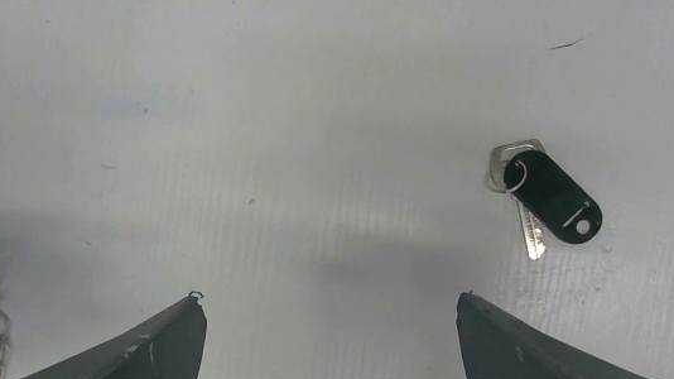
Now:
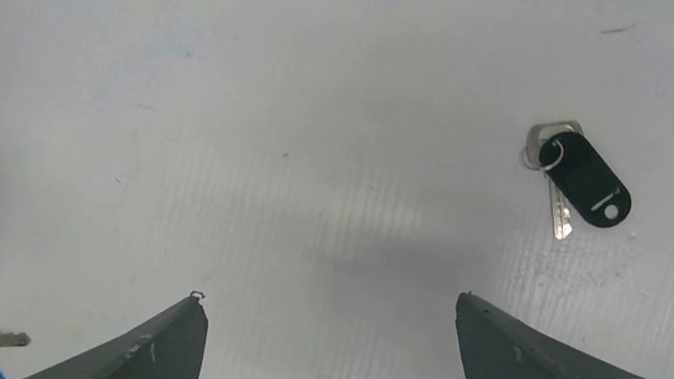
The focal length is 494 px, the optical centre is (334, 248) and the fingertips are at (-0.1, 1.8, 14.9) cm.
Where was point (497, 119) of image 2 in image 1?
[459, 144]
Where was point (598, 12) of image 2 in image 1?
[545, 29]
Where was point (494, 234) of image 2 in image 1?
[468, 261]
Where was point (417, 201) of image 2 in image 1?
[397, 218]
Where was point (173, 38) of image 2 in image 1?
[129, 96]
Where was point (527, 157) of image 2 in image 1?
[492, 180]
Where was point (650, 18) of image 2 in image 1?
[596, 31]
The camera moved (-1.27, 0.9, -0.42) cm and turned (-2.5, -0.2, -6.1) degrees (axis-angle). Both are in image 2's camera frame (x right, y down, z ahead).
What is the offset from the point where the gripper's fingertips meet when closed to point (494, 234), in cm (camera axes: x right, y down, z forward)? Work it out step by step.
Same point in image 1: (468, 261)
Lens distortion: small
With the camera's turn undone = (468, 261) rotated by (2.5, 0.2, 6.1) degrees = (469, 254)
Parallax in x = 469 − 494 = -25 px
Pixels from centre = 469 − 334 = 135 px
Depth = (focal length × move right − pixels from centre × move ahead) / parallax = (494 × (-1.27) − 135 × (-0.42)) / (-25) = (-627.38 − (-56.7)) / (-25) = -570.68 / (-25) = 22.8 cm
Right of the camera = (x − centre x) × depth / focal length = (494 − 334) × 22.8 / 494 = 7.4 cm
Down from the camera = (y − centre y) × depth / focal length = (234 − 248) × 22.8 / 494 = -0.6 cm
From the fingertips = (right, down, depth) − fingertips = (7.4, -0.6, 22.8) − (-0.1, 1.8, 14.9) = (7.5, -2.4, 7.9) cm
Between the fingers? no
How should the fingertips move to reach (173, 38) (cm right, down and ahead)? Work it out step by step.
Same point in image 1: (129, 96)
Lens distortion: small
With the camera's turn undone = (129, 96) rotated by (2.5, 0.2, 6.1) degrees = (147, 51)
Parallax in x = 147 − 173 = -26 px
Pixels from centre = 147 − 334 = -187 px
Depth = (focal length × move right − pixels from centre × move ahead) / parallax = (494 × (-1.27) − (-187) × (-0.42)) / (-26) = (-627.38 − 78.54) / (-26) = -705.92 / (-26) = 27.2 cm
Right of the camera = (x − centre x) × depth / focal length = (173 − 334) × 27.2 / 494 = -8.9 cm
Down from the camera = (y − centre y) × depth / focal length = (38 − 248) × 27.2 / 494 = -11.6 cm
From the fingertips = (right, down, depth) − fingertips = (-8.9, -11.6, 27.2) − (-0.1, 1.8, 14.9) = (-8.8, -13.4, 12.3) cm
Between the fingers? no
